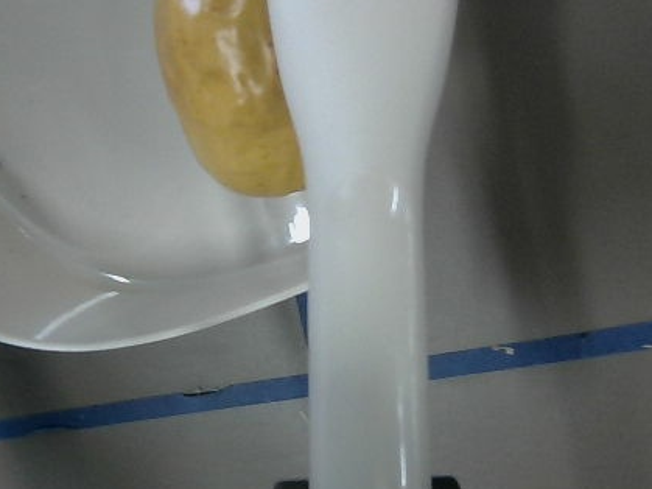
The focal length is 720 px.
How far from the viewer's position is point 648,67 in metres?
0.244

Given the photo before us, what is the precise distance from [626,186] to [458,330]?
3.07 inches

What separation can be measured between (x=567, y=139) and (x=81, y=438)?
0.775 ft

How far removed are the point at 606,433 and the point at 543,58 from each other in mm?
138

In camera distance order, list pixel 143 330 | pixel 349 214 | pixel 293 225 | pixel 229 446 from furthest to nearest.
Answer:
pixel 229 446
pixel 293 225
pixel 143 330
pixel 349 214

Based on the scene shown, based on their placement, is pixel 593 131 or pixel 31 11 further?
pixel 31 11

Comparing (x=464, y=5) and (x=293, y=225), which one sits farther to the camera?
(x=293, y=225)

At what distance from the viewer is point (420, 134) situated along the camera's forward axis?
0.155m

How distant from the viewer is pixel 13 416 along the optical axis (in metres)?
0.322

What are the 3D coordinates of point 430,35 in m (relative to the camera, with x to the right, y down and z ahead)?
(0.022, -0.044, 0.154)

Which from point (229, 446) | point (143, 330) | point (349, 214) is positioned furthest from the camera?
point (229, 446)

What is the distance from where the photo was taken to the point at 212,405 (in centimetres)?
30.0

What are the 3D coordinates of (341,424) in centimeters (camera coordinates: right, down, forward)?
(0.3, 3.6, 14.5)

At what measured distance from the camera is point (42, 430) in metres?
0.320

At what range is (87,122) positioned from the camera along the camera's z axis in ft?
0.935

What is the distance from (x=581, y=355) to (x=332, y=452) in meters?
0.151

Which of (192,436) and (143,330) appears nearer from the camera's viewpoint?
(143,330)

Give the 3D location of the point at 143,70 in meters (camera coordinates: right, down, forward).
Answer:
(-0.070, -0.066, 0.277)

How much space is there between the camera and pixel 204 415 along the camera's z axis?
0.301 meters

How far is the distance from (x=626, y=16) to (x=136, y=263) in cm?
20.1

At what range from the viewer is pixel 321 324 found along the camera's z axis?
0.492ft

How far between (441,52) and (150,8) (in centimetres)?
15.4

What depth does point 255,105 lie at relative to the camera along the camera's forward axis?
19.8 centimetres
